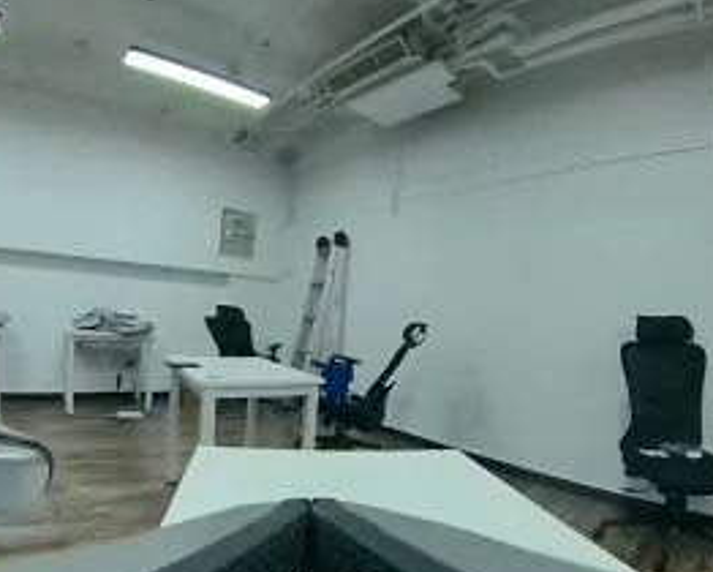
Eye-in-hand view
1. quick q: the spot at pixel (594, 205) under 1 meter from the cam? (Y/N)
N
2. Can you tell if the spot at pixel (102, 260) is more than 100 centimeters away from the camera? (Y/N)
Y
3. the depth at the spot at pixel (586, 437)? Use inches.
93.3 inches
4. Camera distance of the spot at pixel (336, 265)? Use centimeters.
413.4 centimeters
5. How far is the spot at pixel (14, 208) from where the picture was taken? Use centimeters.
298.9 centimeters
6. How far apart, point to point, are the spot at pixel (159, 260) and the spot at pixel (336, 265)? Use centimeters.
184.9 centimeters
